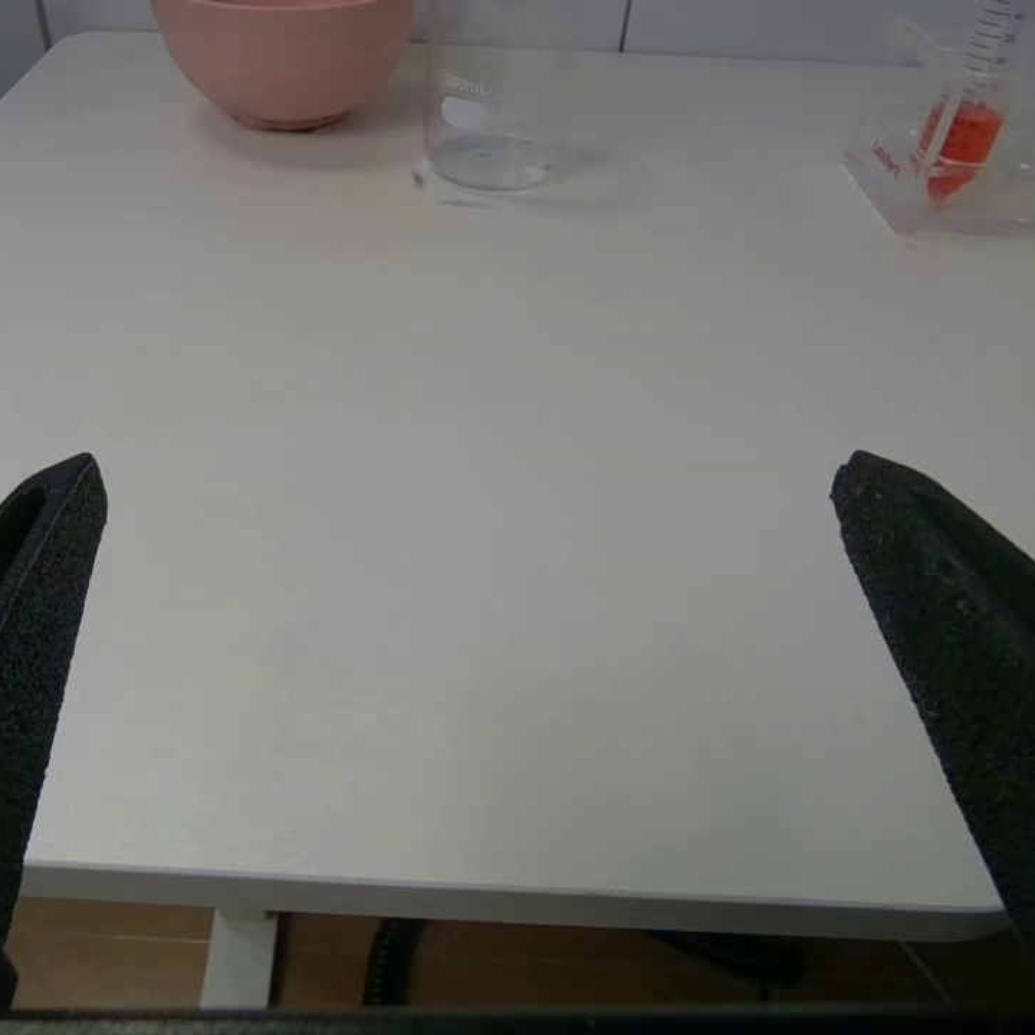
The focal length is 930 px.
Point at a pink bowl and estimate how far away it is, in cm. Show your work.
Pixel: (286, 59)
Endpoints: (177, 65), (394, 65)
Size in the image = 394 − 177 = 217 px
Real size ≈ 11.5 cm
Depth = focal length × real size ÷ size in the image = 930 × 11.5 ÷ 217 = 49.3 cm
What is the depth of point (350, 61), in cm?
47.1
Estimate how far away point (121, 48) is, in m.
0.591
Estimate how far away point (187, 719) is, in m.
0.246
